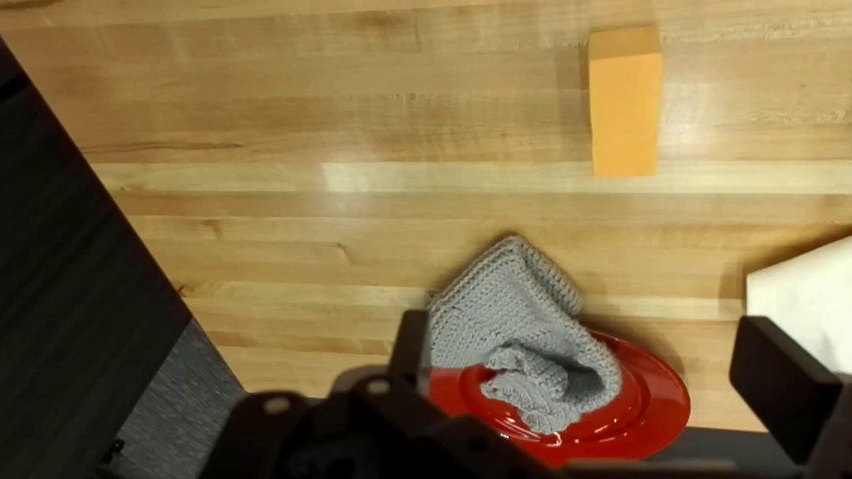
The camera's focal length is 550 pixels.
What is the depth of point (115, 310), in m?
0.78
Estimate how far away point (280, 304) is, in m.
0.52
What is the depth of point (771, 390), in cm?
14.0
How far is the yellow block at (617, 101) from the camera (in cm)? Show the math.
Real span: about 3.7 cm
Edges: (589, 103), (660, 100)
Span in pixels = sqrt((660 - 589)^2 + (103 - 100)^2) = 71 px
Distance from the camera = focal length * real span / span in pixels = 550 * 3.7 / 71 = 28.7 cm
